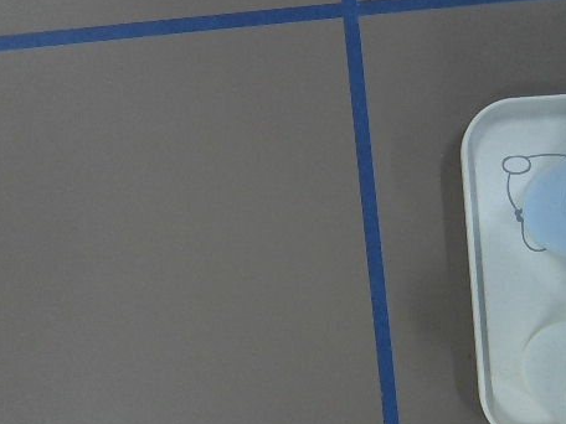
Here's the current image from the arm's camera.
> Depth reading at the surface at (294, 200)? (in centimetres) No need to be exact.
38
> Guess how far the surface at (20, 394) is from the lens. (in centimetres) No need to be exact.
37
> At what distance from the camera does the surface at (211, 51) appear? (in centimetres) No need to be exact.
38
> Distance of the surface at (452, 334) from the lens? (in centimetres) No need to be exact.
38
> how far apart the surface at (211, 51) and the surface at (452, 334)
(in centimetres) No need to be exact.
24
